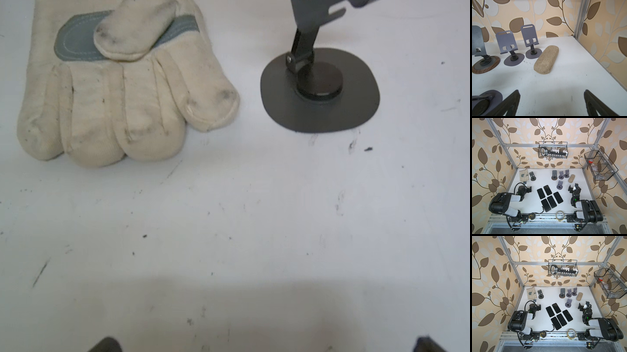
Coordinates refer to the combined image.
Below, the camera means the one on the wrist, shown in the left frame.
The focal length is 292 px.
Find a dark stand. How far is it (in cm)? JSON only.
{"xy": [320, 86], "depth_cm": 19.9}
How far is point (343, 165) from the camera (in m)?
0.174
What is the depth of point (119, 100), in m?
0.180
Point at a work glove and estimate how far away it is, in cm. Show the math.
Location: (122, 63)
Edges: (24, 92), (207, 33)
Size in the image = √((207 − 24)² + (92 − 33)²) = 192 px
Actual size ≈ 13.2 cm
Distance = focal length × actual size / size in the image = 292 × 13.2 / 192 = 20.1 cm
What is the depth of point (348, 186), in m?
0.166
